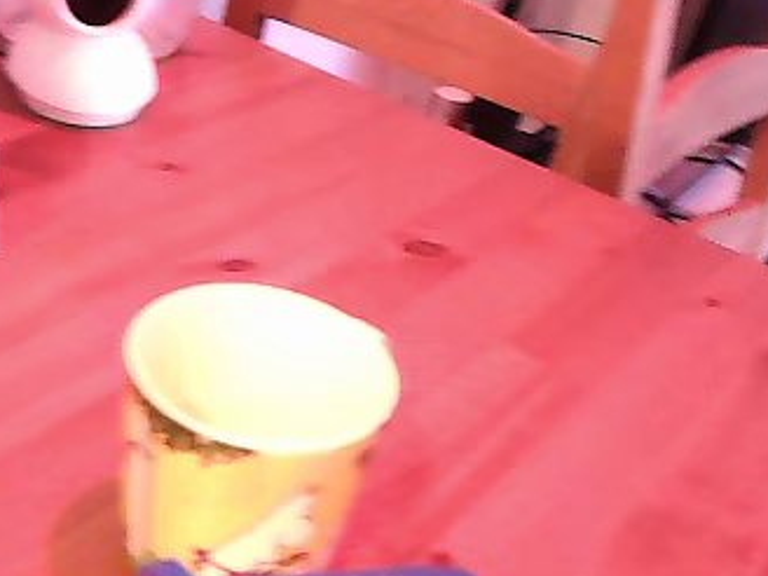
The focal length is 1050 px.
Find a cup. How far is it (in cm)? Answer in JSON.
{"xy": [261, 389], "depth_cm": 36.1}
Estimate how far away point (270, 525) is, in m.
0.31
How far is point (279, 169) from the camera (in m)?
0.59
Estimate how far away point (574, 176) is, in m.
0.72
